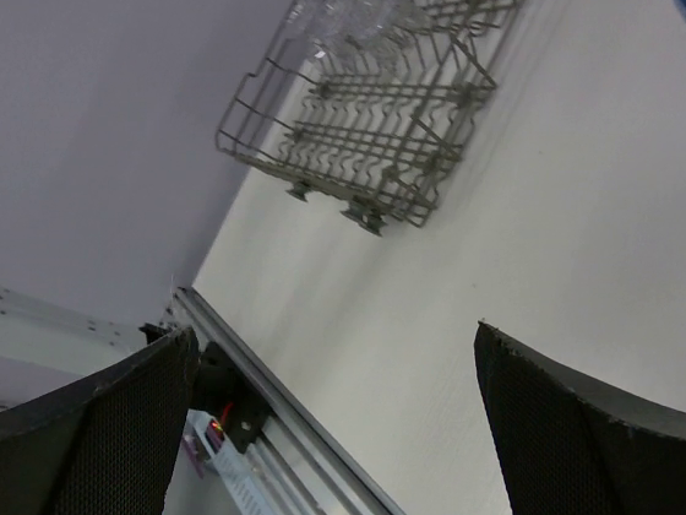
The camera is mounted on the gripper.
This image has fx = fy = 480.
metal rail visible:
yes
depth to the dish rack at (379, 109):
64.0cm
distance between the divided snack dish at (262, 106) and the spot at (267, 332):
not visible
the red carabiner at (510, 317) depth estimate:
not visible
